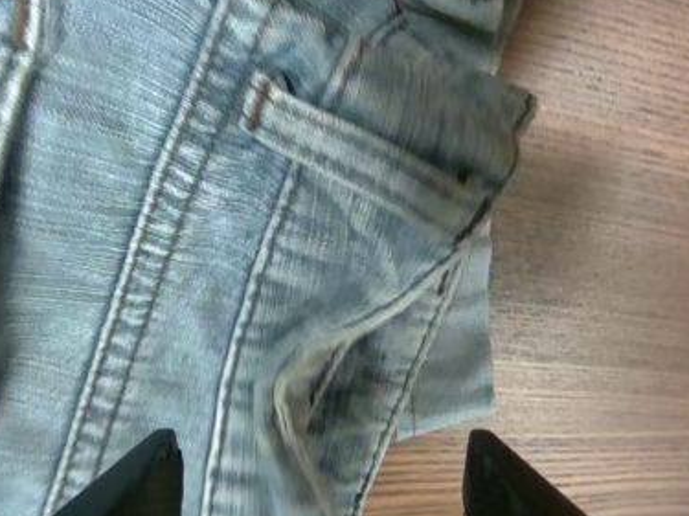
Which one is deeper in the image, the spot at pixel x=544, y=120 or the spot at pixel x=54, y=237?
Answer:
the spot at pixel x=544, y=120
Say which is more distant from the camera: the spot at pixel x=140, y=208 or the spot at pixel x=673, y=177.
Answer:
the spot at pixel x=673, y=177
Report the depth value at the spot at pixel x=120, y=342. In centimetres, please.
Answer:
17.7 centimeters
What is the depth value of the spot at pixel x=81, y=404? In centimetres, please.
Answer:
18.3 centimeters
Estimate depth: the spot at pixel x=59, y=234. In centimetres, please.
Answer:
16.3 centimeters
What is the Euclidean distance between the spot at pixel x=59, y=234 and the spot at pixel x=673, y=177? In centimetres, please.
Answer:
20.7 centimeters
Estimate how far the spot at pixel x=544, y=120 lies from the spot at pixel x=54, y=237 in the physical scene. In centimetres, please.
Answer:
15.4 centimeters
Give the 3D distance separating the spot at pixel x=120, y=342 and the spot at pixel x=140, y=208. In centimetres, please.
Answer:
4.3 centimeters
